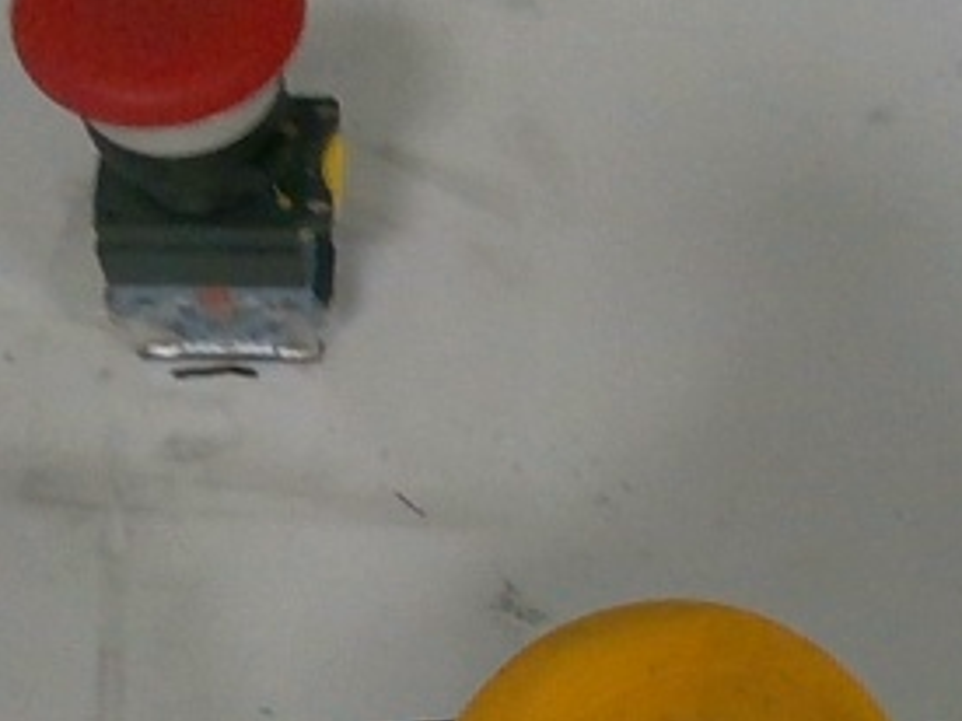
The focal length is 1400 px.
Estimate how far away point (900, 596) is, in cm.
23.0
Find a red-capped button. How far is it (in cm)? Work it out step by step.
Pixel: (162, 5)
Edge pixels: (12, 10), (302, 10)
Apparent size = 302 - 12 = 290 px
Real size ~ 3.7 cm
Distance from the camera = focal length * real size / apparent size = 1400 * 3.7 / 290 = 17.9 cm
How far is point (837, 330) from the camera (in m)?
0.249
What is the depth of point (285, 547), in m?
0.230
